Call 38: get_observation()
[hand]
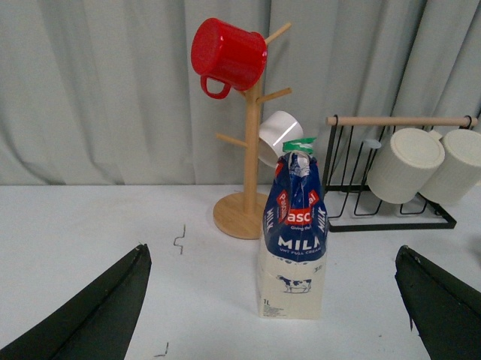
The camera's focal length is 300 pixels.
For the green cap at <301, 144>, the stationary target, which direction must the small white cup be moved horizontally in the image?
left
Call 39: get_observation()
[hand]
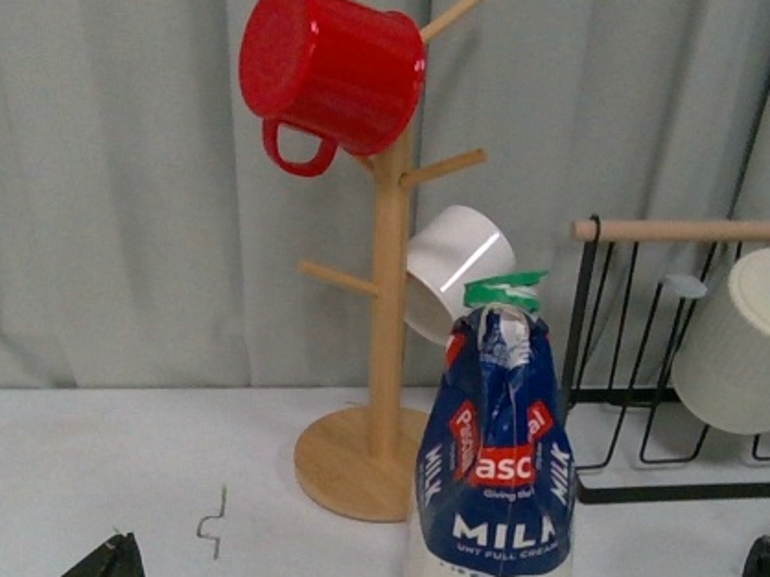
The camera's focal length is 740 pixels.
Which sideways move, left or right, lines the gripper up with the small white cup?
right
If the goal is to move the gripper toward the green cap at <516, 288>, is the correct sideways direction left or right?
right
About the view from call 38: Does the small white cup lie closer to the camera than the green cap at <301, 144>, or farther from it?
farther
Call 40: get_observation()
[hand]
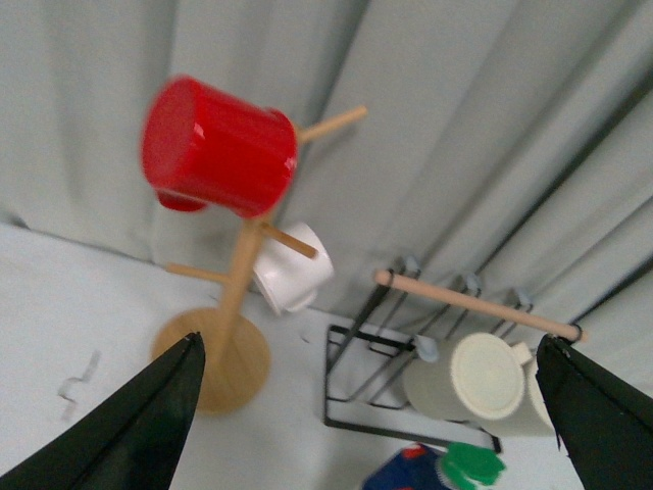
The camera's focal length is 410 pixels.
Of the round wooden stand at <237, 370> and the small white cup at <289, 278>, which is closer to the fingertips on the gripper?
the small white cup
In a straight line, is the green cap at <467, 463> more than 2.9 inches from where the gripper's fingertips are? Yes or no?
yes
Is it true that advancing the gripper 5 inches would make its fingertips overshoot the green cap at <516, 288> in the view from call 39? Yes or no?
no
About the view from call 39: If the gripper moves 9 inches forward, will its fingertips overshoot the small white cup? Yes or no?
no
